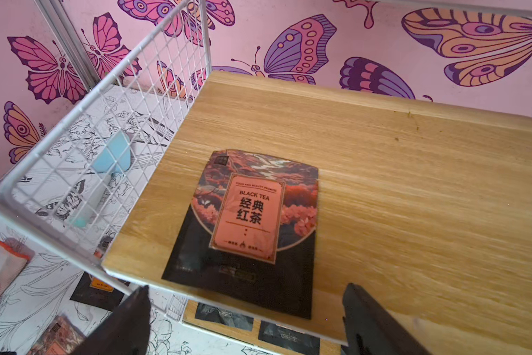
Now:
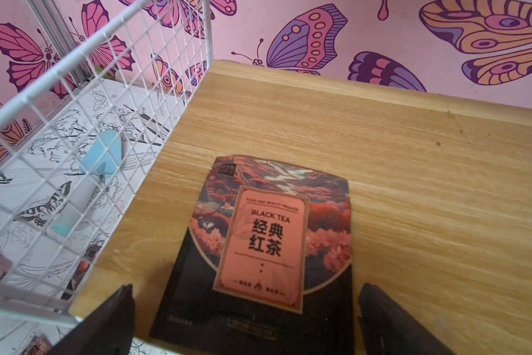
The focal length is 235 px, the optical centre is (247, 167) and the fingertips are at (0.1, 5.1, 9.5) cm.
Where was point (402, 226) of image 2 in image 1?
[358, 203]
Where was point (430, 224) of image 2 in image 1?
[381, 202]
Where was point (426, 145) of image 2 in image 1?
[386, 140]
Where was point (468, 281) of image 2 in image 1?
[405, 243]
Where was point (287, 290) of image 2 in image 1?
[264, 248]
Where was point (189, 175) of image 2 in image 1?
[191, 165]
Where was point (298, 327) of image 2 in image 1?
[271, 272]
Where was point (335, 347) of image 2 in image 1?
[298, 287]
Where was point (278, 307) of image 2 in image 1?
[257, 259]
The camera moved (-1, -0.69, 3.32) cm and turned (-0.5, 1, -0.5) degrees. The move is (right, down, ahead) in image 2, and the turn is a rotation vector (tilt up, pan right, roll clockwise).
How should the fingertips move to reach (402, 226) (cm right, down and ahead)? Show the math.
In image 1: (358, 203)
Lens distortion: small
With the camera's turn undone = (358, 203) rotated by (0.5, -1, 0.5) degrees = (353, 202)
Disparity in x = 353 - 402 = -49 px
Pixels from centre = 353 - 247 = 106 px
Depth = (focal length * move right - pixels from centre * move ahead) / disparity = (235 * (-1) - 106 * 3.32) / (-49) = (-235 - 351.92) / (-49) = -586.92 / (-49) = 12.0 cm
Right of the camera: about 8.0 cm
Down from the camera: about 2.8 cm
Offset = (right, down, depth) - fingertips = (8.0, 2.8, 12.0) - (0.1, 5.1, 9.5) = (7.9, -2.3, 2.5) cm
Would the fingertips close on that exact spot? no
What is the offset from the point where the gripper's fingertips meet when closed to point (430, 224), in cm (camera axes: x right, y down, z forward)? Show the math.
In image 1: (381, 202)
Lens distortion: small
With the camera's turn undone = (381, 202) rotated by (0.5, -1, 0.5) degrees = (375, 201)
Disparity in x = 375 - 430 = -55 px
Pixels from centre = 375 - 247 = 128 px
Depth = (focal length * move right - pixels from centre * move ahead) / disparity = (235 * (-1) - 128 * 3.32) / (-55) = (-235 - 424.96) / (-55) = -659.96 / (-55) = 12.0 cm
Right of the camera = (x - centre x) * depth / focal length = (430 - 247) * 12.0 / 235 = 9.3 cm
Down from the camera = (y - centre y) * depth / focal length = (224 - 167) * 12.0 / 235 = 2.9 cm
Offset = (right, down, depth) - fingertips = (9.3, 2.9, 12.0) - (0.1, 5.1, 9.5) = (9.2, -2.2, 2.5) cm
Would the fingertips close on that exact spot? no
